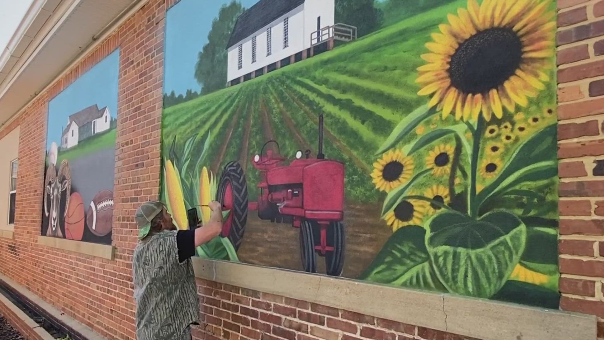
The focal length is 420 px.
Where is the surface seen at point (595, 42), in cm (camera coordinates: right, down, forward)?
(127, -55, 181)

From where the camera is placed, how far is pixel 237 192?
382cm

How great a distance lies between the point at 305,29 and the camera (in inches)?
129

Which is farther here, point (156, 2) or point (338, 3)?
point (156, 2)

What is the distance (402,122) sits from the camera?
2.52 m

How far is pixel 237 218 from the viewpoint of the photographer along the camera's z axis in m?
3.81

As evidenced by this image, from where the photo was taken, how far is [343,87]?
2.92 meters

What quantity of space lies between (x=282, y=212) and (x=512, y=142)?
5.93 ft

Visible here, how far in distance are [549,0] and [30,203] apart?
36.8 feet

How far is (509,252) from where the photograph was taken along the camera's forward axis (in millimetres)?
2037

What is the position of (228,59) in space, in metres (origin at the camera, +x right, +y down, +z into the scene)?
(-0.73, -1.08, 4.10)

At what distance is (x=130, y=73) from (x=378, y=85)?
4236 mm

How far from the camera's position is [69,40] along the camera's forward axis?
707 cm

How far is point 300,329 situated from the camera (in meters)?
3.05

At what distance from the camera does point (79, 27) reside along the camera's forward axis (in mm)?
6508

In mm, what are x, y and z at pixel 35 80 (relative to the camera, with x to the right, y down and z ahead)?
(-5984, -2009, 9352)

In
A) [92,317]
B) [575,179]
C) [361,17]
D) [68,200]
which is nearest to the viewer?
[575,179]

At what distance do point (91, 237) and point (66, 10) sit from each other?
11.3 ft

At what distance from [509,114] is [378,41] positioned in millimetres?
998

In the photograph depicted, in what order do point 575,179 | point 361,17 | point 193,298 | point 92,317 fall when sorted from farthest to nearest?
point 92,317 > point 193,298 > point 361,17 > point 575,179

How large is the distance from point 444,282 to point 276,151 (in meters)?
1.70

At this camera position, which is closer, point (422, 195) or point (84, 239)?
point (422, 195)

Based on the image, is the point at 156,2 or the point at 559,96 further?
the point at 156,2
